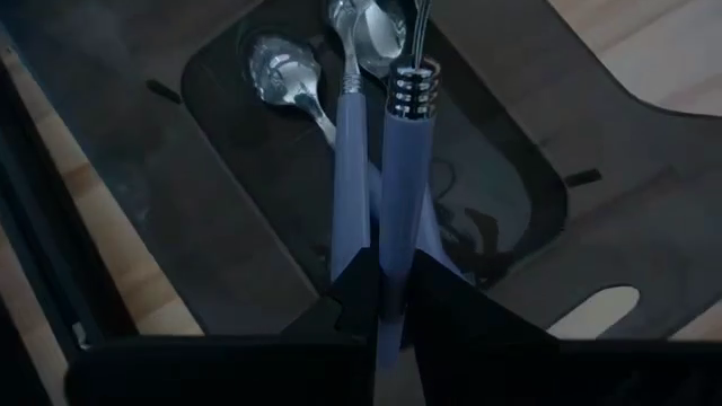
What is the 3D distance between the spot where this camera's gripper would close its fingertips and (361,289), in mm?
34

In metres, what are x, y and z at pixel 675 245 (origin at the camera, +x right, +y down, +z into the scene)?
(0.142, 0.018, 0.165)

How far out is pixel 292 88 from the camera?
0.582 feet

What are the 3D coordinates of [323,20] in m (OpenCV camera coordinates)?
(-0.020, -0.092, 0.181)

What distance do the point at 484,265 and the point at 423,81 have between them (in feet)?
0.411

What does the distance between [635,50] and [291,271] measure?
195 millimetres

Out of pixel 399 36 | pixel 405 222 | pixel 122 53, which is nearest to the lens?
pixel 405 222

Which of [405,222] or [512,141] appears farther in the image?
[512,141]

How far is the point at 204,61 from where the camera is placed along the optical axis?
0.183m

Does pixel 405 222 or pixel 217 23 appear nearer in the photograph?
pixel 405 222

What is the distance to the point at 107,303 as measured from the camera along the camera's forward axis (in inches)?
6.84

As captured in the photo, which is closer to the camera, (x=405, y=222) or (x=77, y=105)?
(x=405, y=222)

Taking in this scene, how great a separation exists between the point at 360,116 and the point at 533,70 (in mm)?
89

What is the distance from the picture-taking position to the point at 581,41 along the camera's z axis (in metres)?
0.174

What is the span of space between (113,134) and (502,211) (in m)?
0.197

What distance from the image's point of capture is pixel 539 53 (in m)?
0.175

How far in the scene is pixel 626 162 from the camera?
0.554ft

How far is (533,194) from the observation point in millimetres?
170

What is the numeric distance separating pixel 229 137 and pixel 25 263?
0.381 feet

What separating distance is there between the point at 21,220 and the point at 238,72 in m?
0.126

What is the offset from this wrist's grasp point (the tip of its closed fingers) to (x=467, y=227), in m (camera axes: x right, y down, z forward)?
(0.039, -0.009, 0.061)

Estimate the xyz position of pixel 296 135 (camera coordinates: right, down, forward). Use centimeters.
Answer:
(-3.3, -3.4, 17.9)

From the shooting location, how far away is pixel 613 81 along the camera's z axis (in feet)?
0.563

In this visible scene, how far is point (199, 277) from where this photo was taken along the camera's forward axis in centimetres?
17.7

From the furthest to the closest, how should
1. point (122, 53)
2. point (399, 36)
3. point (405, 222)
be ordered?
point (122, 53) → point (399, 36) → point (405, 222)

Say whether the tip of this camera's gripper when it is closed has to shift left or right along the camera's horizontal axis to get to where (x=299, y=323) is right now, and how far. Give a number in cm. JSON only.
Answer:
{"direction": "left", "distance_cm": 2.1}

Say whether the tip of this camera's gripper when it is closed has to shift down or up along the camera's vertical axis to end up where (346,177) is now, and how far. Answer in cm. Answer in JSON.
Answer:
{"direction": "up", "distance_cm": 3.1}
